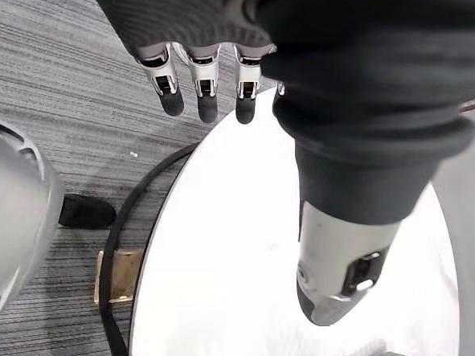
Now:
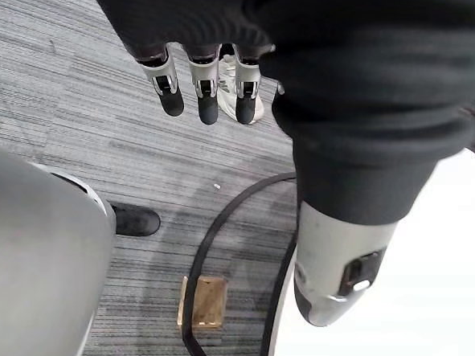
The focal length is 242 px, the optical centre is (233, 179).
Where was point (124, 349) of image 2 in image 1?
[31, 334]
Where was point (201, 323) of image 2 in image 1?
[122, 297]
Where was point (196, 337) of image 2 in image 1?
[116, 312]
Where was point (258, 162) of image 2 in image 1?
[181, 129]
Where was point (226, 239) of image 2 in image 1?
[147, 209]
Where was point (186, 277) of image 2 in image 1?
[101, 252]
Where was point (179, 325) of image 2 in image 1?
[96, 302]
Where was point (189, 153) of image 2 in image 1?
[97, 119]
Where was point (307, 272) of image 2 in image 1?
on the gripper
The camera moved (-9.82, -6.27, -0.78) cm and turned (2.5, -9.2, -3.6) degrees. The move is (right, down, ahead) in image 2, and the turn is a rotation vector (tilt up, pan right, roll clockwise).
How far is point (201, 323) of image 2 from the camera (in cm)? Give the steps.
Same point in image 1: (122, 297)
Lens distortion: small
With the camera's turn undone = (122, 297) rotated by (-2.5, 9.2, 3.6) degrees = (157, 297)
Disparity in x = 157 − 201 = -44 px
Pixels from centre = 157 − 233 = -76 px
Depth = (focal length × move right − pixels from centre × move ahead) ÷ disparity = (242 × (-9.82) − (-76) × (-0.78)) ÷ (-44) = (-2376.44 − 59.28) ÷ (-44) = -2435.72 ÷ (-44) = 55.4 cm
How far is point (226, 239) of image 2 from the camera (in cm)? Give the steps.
Same point in image 1: (147, 209)
Lens distortion: small
With the camera's turn undone = (147, 209) rotated by (-2.5, 9.2, 3.6) degrees = (186, 214)
Disparity in x = 186 − 226 = -40 px
Pixels from centre = 186 − 233 = -47 px
Depth = (focal length × move right − pixels from centre × move ahead) ÷ disparity = (242 × (-9.82) − (-47) × (-0.78)) ÷ (-40) = (-2376.44 − 36.66) ÷ (-40) = -2413.1 ÷ (-40) = 60.3 cm
